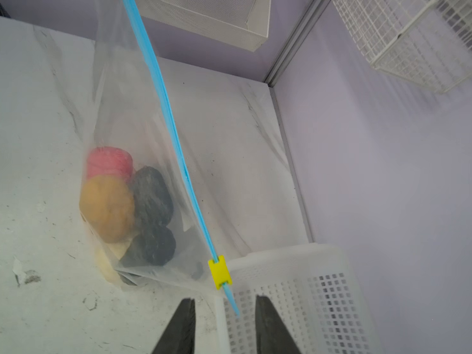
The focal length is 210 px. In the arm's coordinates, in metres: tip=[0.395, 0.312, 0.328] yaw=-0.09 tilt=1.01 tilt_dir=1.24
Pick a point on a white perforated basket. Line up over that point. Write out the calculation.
White perforated basket: pixel (303, 275)
Going straight down, the gripper lands at: (152, 309)
Gap right in the picture ≈ 0.291 m
Gap up in the picture ≈ 0.055 m
Picture right, in the arm's axes = (cos(yaw), sin(yaw)) = (cos(-0.09), sin(-0.09)) = (0.996, -0.090)
Picture up, in the arm's axes = (-sin(yaw), cos(yaw)) = (0.090, 0.996)
Move = gap right × picture right + gap up × picture up = 0.291 × (0.996, -0.090) + 0.055 × (0.090, 0.996) = (0.295, 0.029) m
Goal = tip + move = (0.395, 0.312) + (0.295, 0.029) = (0.690, 0.341) m
Distance to move = √(0.295² + 0.029²) = 0.296 m
Already lined up (within 0.02 m)? 0.296 ≥ 0.02, so no
